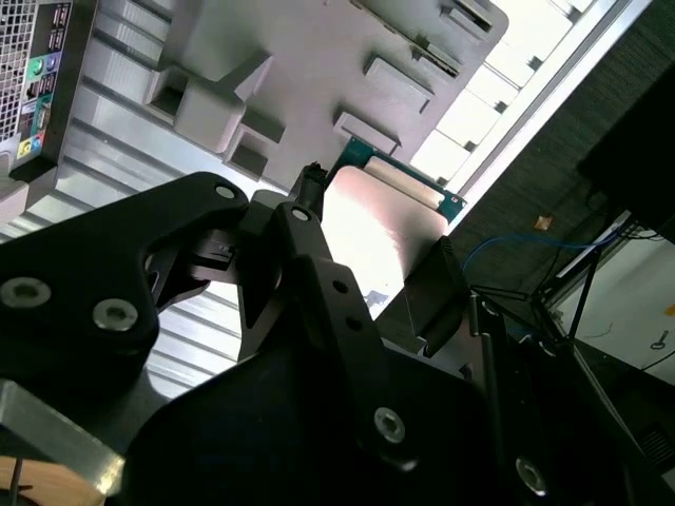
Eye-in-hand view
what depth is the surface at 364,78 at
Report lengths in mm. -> About 325mm
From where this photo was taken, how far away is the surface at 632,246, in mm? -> About 1189mm
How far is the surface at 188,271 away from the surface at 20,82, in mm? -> About 275mm
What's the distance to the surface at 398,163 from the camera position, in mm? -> About 158mm
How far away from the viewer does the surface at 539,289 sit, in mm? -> About 1344mm
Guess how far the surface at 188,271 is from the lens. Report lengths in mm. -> About 105mm
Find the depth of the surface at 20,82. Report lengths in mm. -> About 280mm
